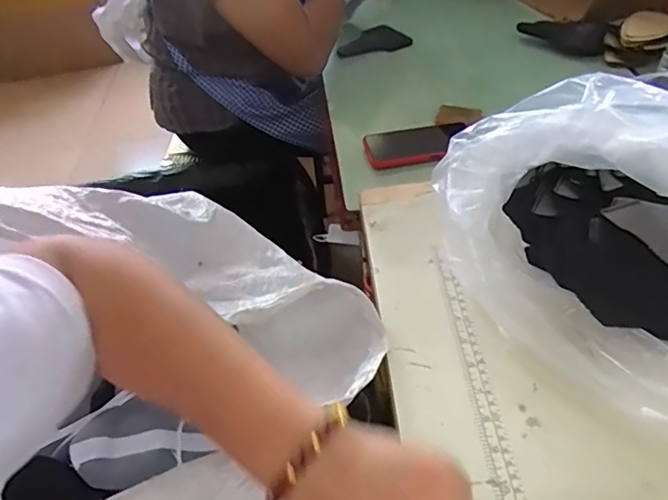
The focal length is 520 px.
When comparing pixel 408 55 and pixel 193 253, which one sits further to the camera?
pixel 408 55

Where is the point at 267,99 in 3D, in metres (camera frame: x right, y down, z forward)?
(-0.135, -0.306, 1.055)

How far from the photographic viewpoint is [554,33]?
0.996 metres

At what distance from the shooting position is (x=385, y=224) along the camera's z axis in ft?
1.953

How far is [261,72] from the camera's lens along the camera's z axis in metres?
0.996

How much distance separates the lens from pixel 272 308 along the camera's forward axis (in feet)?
1.695

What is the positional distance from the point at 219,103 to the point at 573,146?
0.751m

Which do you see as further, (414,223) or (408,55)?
(408,55)

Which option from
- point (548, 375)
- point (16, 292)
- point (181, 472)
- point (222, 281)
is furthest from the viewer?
point (222, 281)

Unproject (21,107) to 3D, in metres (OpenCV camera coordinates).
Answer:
(-1.492, -0.680, 2.474)

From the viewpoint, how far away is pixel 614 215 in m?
0.459

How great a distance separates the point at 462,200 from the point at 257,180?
63.9 cm

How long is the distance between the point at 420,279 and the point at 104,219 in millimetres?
371

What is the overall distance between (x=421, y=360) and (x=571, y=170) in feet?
0.771

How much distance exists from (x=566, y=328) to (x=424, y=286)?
0.451 feet

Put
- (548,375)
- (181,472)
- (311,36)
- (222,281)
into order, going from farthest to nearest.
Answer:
(311,36) → (222,281) → (548,375) → (181,472)

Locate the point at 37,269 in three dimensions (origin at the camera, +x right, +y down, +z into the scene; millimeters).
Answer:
(-182, 12, 318)

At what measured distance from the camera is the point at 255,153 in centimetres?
104.7

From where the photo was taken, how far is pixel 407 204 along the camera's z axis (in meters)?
0.613

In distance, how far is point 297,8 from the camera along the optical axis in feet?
2.942

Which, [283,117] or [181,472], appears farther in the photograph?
[283,117]

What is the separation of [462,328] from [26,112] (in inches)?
105.60

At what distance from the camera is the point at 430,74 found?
97.0 cm
